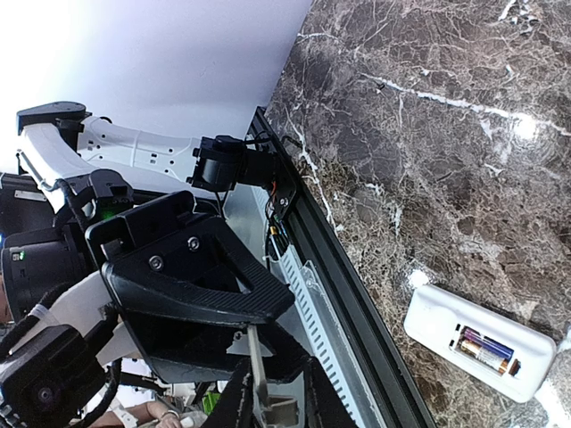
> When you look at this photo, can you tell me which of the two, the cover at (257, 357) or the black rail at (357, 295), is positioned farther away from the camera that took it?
The black rail is farther.
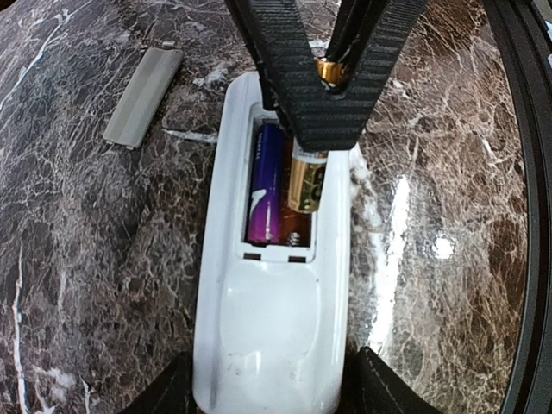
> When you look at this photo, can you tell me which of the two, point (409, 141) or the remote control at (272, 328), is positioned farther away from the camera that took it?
Point (409, 141) is farther.
